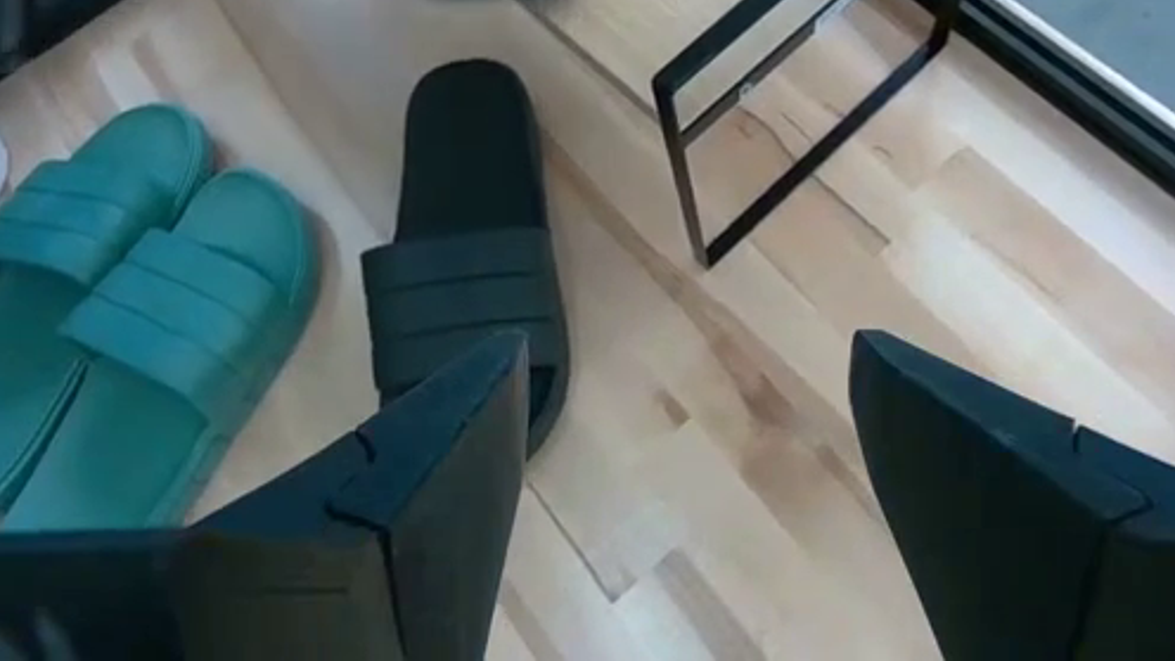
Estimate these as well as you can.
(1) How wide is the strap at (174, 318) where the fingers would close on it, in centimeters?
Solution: 9.2 cm
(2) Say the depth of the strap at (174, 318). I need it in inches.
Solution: 16.0 in
